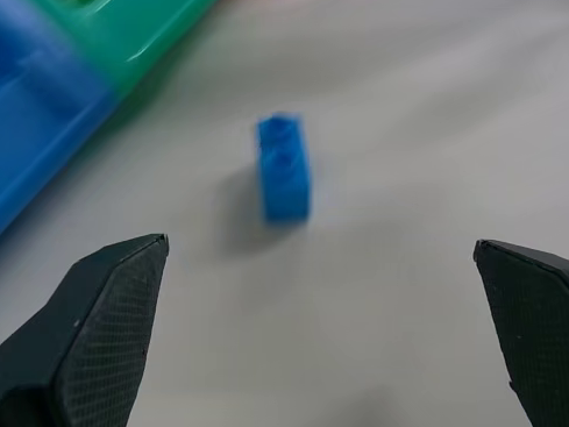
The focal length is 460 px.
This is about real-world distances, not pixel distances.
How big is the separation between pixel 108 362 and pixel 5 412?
0.054 ft

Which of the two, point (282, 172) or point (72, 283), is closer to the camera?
point (72, 283)

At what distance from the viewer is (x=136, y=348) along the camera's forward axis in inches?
3.15

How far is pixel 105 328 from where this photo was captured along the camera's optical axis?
0.220ft

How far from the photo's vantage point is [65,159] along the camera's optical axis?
0.177 metres

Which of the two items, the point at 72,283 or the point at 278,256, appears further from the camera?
the point at 278,256

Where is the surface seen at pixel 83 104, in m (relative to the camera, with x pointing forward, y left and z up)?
(0.179, 0.078, 0.043)

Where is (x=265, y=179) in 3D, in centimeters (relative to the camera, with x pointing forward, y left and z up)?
(15.3, 0.6, 1.1)

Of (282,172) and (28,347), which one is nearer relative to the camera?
(28,347)

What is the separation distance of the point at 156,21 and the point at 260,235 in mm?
115

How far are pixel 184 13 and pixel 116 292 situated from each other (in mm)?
186

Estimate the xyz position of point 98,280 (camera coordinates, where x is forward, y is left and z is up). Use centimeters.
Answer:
(7.0, 2.8, -1.0)

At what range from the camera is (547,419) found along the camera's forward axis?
0.073m

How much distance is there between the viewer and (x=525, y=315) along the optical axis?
0.079 m

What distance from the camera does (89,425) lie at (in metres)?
0.062

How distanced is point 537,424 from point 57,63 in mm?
185

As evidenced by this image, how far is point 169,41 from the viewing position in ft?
0.700

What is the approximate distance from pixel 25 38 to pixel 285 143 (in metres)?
0.102

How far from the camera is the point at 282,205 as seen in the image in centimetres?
15.8

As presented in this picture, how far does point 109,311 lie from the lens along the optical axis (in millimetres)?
69

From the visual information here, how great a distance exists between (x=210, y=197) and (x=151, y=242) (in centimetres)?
8.5
